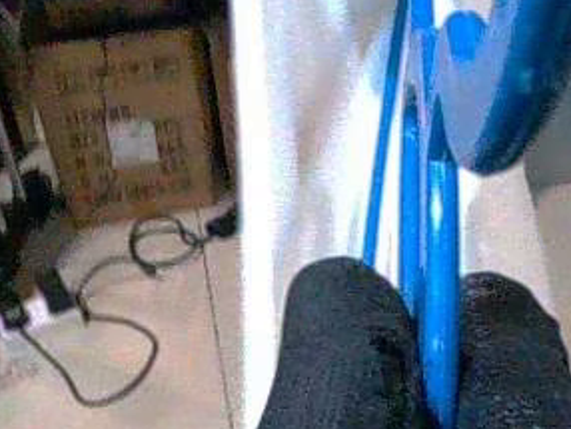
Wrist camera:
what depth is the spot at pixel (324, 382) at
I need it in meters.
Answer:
around 0.071 m
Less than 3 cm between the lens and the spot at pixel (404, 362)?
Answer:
no
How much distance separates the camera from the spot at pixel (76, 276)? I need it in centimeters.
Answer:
around 143.7 cm
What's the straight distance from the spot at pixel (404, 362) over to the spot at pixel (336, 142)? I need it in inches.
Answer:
around 3.8 in
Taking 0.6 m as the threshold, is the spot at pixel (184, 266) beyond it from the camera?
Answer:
yes
